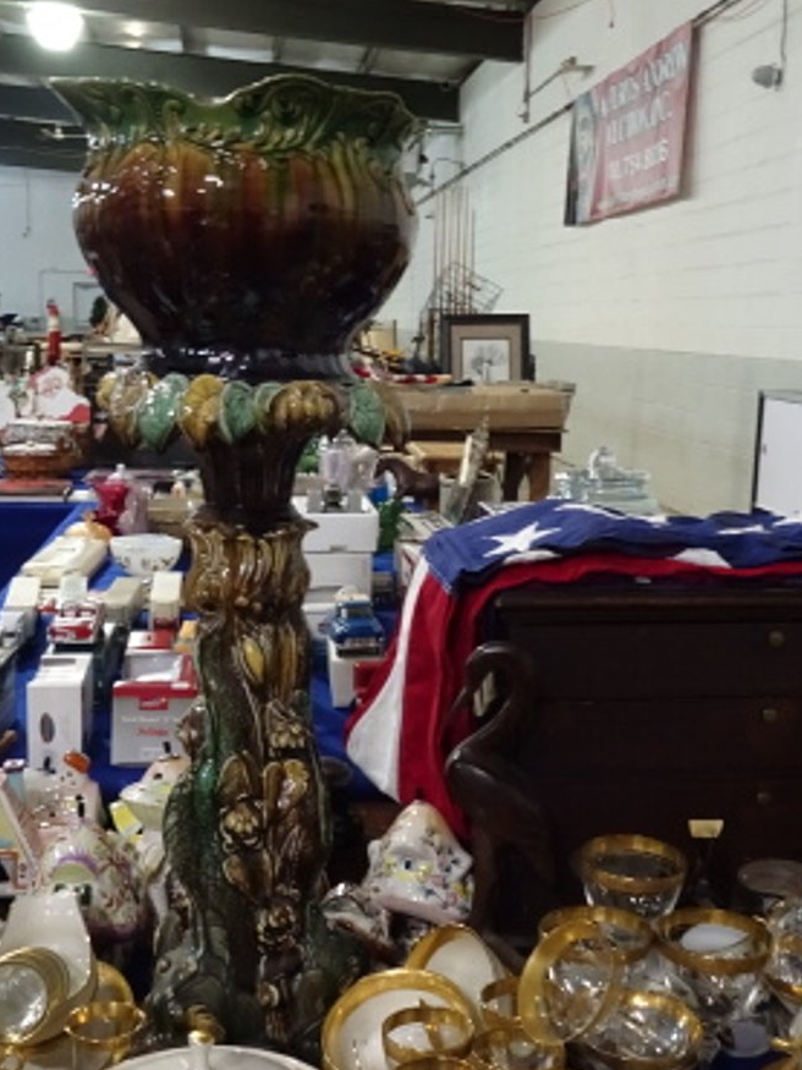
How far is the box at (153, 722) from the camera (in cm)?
172.5
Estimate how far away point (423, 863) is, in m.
1.113
